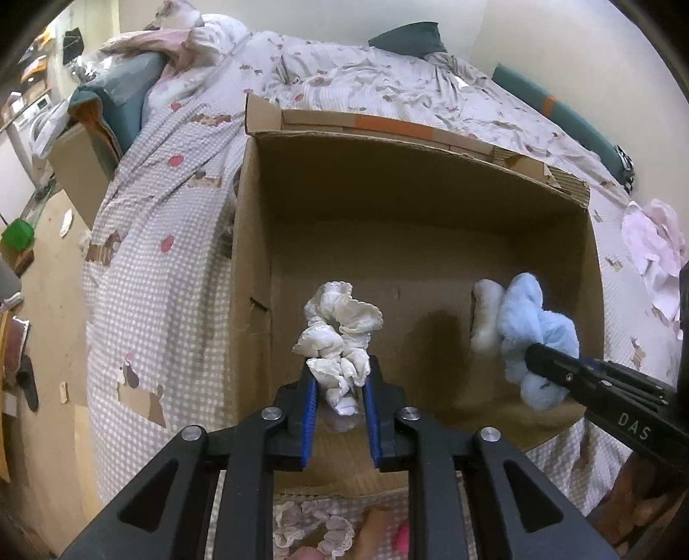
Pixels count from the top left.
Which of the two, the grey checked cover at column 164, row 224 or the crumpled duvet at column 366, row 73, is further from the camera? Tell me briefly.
The crumpled duvet, by depth.
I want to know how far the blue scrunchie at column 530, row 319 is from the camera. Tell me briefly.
Close to 0.141m.
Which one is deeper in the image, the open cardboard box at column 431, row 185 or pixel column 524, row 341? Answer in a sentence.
The farther one is the open cardboard box at column 431, row 185.
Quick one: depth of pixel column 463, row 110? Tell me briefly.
Roughly 0.625m.
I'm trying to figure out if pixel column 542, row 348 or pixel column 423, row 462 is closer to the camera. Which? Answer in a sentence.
That's pixel column 423, row 462.
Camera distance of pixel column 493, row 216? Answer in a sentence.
It's roughly 0.207m from the lens.
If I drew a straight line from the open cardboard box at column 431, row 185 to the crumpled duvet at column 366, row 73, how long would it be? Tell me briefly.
Around 0.832m, point to point.
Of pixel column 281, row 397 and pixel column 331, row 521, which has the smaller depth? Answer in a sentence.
I'd say pixel column 281, row 397.
